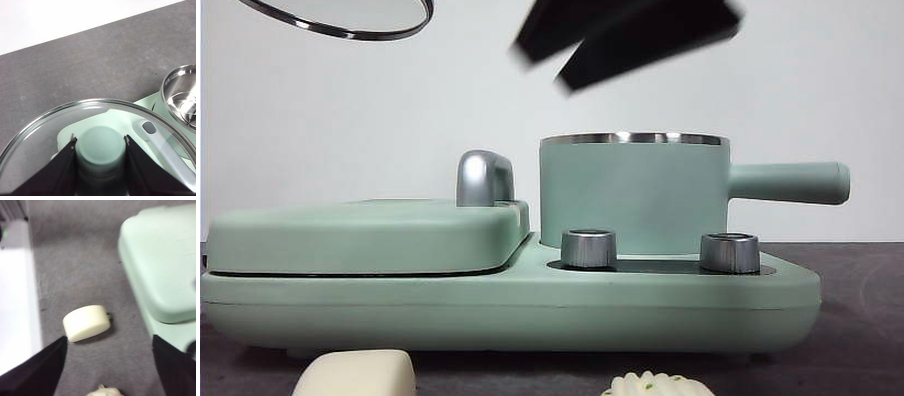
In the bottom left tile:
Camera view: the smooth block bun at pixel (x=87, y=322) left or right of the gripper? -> Easy: left.
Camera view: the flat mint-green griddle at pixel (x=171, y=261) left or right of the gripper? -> Easy: right.
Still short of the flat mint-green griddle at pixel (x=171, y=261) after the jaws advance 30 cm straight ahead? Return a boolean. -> False
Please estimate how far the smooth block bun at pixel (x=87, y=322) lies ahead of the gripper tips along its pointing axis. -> Looks like 110 mm.
